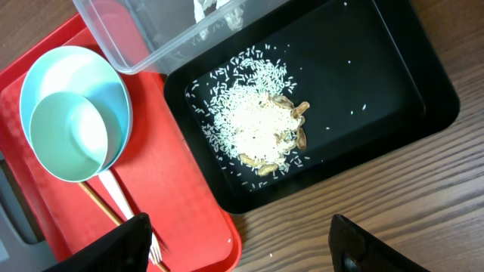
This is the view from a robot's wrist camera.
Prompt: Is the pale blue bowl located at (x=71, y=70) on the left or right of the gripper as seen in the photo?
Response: left

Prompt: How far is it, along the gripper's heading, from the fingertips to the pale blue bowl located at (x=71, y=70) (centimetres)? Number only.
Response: 28.3

